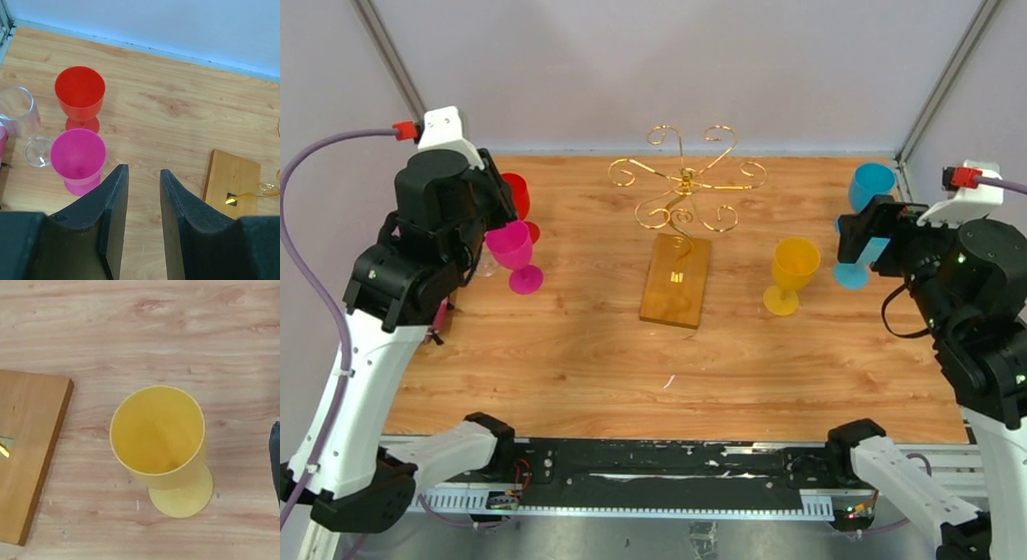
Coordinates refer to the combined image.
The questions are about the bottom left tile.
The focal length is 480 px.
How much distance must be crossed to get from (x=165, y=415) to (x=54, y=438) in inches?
7.51

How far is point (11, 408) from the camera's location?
0.617 m

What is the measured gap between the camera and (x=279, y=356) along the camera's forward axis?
599 mm

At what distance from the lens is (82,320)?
2.222 feet

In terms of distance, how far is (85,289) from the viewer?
700mm

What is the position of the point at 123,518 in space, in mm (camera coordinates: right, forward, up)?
(-18, 555, -110)

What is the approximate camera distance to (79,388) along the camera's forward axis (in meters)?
0.634

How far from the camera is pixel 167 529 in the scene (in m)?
0.541

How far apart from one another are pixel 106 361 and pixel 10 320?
17.2 cm

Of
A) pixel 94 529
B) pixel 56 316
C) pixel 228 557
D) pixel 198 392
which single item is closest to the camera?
pixel 228 557

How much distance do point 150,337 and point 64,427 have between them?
16.7cm

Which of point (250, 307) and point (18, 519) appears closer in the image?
point (18, 519)

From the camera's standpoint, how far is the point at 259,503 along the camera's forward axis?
1.749 ft

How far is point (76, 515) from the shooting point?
1.859 feet

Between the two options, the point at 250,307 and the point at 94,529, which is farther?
the point at 250,307

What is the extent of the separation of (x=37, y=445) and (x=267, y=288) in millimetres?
371

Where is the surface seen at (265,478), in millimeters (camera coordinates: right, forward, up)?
(140, 543, -65)

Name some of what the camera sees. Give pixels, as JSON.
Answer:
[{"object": "yellow glass", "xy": [162, 442]}]
